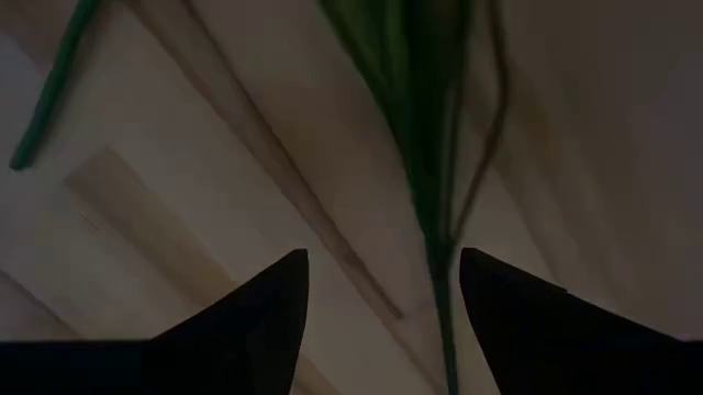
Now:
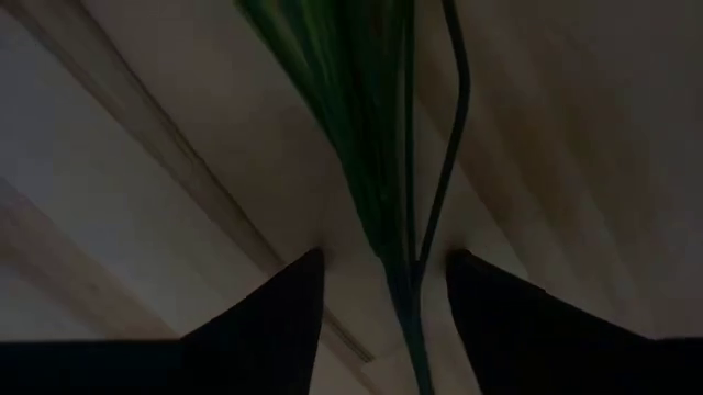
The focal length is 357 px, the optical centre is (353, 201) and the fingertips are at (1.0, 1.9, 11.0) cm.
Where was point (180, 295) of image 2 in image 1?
[242, 249]
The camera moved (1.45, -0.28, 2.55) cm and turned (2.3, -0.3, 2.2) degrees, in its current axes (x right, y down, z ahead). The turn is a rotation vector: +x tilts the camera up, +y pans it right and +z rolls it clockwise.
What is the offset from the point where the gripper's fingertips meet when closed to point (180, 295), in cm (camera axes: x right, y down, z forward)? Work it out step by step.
Match in image 1: (242, 249)
Lens distortion: small
Without the rotation = (242, 249) rotated by (-2.3, 0.3, -2.2) degrees = (246, 268)
Parallax in x = 246 − 180 = 66 px
Pixels from centre = 246 − 353 = -107 px
Depth = (focal length × move right − pixels from centre × move ahead) ÷ parallax = (357 × 1.45 − (-107) × 2.55) ÷ 66 = (517.65 − (-272.85)) ÷ 66 = 790.5 ÷ 66 = 12.0 cm
Right of the camera = (x − centre x) × depth ÷ focal length = (180 − 353) × 12.0 ÷ 357 = -5.8 cm
Down from the camera = (y − centre y) × depth ÷ focal length = (295 − 201) × 12.0 ÷ 357 = 3.2 cm
From the fingertips = (right, down, depth) − fingertips = (-5.8, 3.2, 12.0) − (1.0, 1.9, 11.0) = (-6.8, 1.3, 1.0) cm
Between the fingers? no
